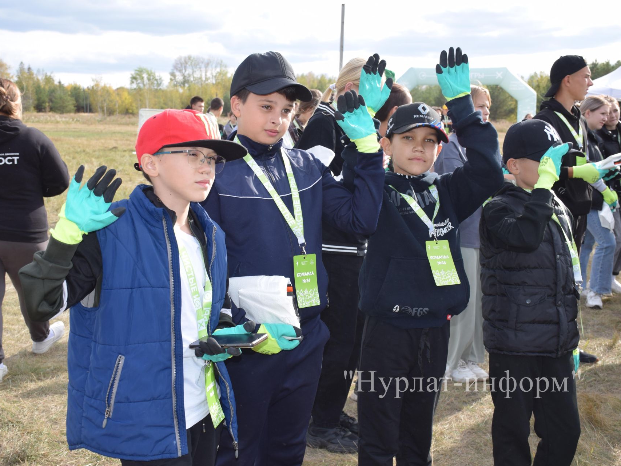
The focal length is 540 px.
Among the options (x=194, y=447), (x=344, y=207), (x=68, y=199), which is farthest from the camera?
(x=344, y=207)

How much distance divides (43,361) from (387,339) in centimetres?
343

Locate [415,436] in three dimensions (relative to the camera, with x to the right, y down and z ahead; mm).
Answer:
(509, 987, 2646)

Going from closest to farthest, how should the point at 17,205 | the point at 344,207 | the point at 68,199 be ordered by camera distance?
1. the point at 68,199
2. the point at 344,207
3. the point at 17,205

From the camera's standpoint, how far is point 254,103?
7.24 feet

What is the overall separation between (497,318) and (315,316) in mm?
944

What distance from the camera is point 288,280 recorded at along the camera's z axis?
1.95m

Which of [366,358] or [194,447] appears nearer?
[194,447]

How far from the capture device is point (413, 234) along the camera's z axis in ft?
8.42

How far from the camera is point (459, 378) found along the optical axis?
4.31m

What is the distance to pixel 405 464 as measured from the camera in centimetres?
271

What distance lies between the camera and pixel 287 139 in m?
4.35

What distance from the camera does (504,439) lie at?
2657 millimetres

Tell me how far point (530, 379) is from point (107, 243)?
6.63 feet

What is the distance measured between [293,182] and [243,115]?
0.35 metres

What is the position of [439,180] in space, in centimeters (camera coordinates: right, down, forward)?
(64, -26, 269)

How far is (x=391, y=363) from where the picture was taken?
8.32 ft

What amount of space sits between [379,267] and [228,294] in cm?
82

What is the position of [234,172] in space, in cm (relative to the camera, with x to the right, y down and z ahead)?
(-30, -24, 216)

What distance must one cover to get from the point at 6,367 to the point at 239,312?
10.2 feet

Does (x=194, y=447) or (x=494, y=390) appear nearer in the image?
(x=194, y=447)

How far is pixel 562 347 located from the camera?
99.6 inches
